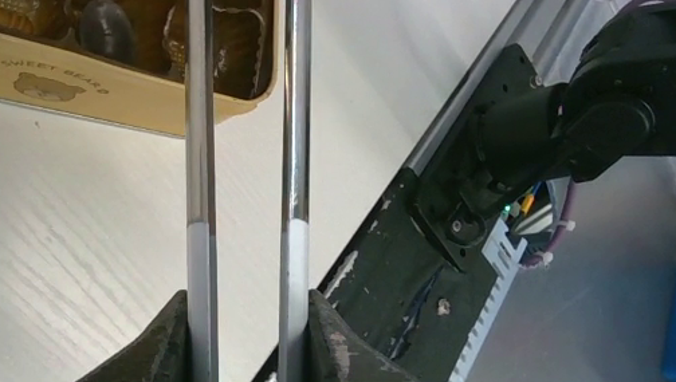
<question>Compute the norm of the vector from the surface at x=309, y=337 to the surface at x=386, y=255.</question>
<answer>~26.1 centimeters</answer>
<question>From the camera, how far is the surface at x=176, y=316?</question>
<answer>~11.6 centimeters</answer>
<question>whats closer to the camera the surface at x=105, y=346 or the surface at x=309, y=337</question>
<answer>The surface at x=309, y=337</answer>
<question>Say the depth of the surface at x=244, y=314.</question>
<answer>~29.3 centimeters</answer>
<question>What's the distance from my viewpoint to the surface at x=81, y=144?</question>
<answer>~25.0 centimeters</answer>
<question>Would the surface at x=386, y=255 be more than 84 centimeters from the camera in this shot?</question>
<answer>Nope</answer>
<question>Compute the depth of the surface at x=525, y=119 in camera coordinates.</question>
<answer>~40.3 centimeters</answer>
